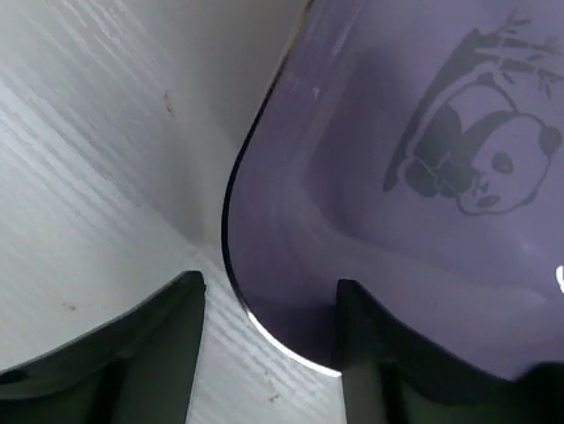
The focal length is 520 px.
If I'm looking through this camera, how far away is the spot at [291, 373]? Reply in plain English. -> Around 0.185 m.
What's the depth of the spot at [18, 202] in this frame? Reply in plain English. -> Looks like 0.146 m.
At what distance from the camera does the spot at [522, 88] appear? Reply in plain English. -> I'd say 0.144 m.
